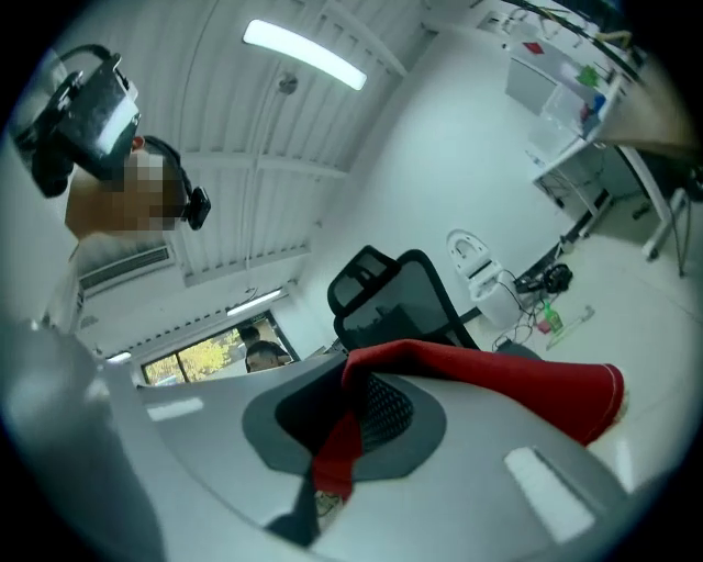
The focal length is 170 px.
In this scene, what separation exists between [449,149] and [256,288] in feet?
12.852

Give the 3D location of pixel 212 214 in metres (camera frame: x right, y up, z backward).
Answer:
(-1.653, 0.691, -1.515)

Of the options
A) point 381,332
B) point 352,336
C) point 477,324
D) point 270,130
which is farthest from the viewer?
point 477,324

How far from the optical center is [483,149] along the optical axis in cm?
117.3

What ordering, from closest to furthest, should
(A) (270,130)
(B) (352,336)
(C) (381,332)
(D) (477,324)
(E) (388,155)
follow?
1. (C) (381,332)
2. (B) (352,336)
3. (A) (270,130)
4. (D) (477,324)
5. (E) (388,155)

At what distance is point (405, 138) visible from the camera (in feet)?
5.310

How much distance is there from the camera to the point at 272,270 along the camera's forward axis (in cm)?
314.9

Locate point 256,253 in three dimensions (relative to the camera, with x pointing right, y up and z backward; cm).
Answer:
(-164.9, 35.2, -253.0)

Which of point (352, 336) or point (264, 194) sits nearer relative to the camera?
point (352, 336)

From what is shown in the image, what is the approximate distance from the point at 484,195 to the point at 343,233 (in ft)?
6.613

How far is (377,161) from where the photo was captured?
194.1 centimetres

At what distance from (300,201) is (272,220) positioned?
19.84 inches

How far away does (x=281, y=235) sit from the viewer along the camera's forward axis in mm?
2657

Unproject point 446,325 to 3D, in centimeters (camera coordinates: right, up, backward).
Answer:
(30.0, -16.9, -49.0)

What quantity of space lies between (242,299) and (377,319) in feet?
11.419

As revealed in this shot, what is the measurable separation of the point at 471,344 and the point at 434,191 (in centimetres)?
173.9

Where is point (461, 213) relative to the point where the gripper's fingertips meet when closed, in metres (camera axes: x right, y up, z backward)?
(1.147, 0.698, -1.424)

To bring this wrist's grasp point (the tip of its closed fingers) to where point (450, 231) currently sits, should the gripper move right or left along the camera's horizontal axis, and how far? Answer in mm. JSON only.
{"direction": "right", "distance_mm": 1070}

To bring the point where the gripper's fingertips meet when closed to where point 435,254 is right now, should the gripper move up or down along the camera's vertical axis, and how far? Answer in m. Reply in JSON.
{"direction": "up", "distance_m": 0.288}

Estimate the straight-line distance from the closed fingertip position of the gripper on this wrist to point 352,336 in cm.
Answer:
63.4

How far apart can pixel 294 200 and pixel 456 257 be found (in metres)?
2.284

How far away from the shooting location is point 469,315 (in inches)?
68.98

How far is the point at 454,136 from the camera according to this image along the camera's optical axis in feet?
4.256

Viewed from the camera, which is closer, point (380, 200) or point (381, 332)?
point (381, 332)

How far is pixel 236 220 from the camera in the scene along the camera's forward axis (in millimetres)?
1823

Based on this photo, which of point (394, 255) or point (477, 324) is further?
point (394, 255)

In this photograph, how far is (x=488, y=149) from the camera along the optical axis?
45.08 inches
